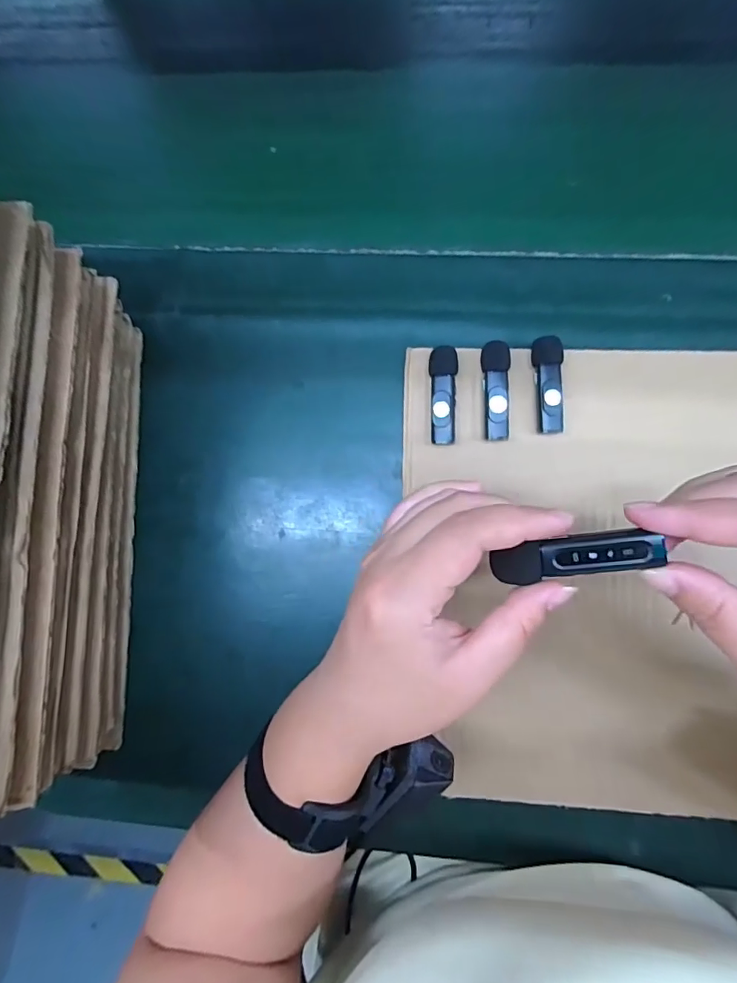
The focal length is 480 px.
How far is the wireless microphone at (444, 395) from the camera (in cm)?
32.0
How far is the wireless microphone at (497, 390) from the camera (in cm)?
31.8
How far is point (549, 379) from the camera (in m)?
0.31
